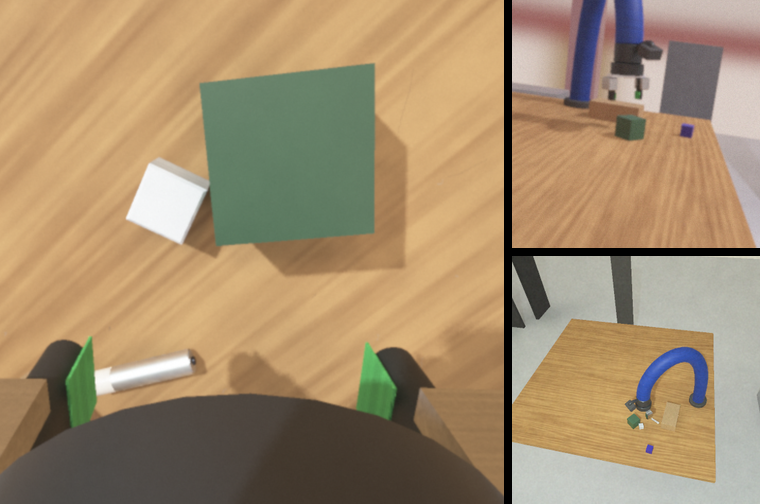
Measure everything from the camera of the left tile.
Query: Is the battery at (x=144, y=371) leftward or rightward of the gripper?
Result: left
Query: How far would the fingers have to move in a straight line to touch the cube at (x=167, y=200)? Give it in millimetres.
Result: 65
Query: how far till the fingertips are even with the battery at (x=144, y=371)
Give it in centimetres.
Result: 6
